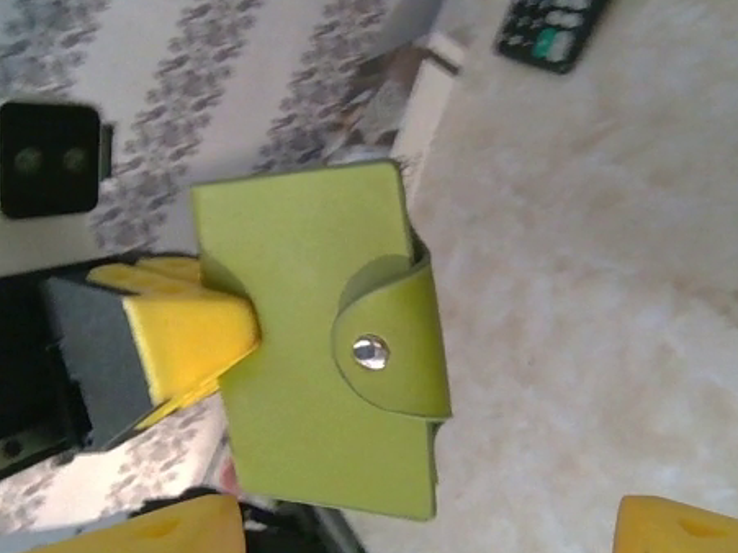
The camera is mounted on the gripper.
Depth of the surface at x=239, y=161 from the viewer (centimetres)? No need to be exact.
76 cm
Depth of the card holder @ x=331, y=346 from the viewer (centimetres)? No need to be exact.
19 cm
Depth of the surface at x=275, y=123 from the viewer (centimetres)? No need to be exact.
76 cm
